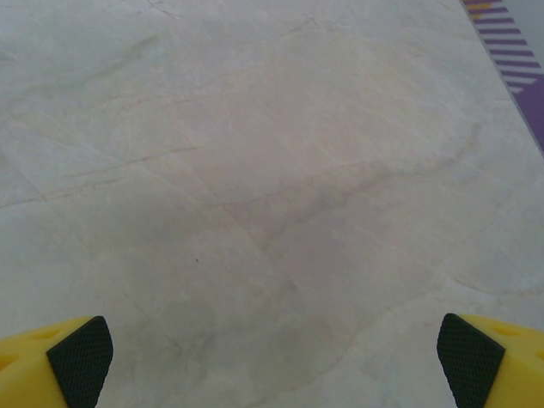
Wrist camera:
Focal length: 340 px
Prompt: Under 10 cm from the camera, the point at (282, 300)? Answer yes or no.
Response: no

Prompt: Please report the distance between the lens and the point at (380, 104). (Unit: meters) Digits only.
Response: 0.210

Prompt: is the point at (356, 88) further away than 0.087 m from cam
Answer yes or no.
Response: yes

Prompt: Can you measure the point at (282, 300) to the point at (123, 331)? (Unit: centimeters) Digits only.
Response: 6.7

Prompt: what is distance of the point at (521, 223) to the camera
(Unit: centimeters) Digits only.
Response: 20.7

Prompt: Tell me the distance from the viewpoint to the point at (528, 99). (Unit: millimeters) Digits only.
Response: 268

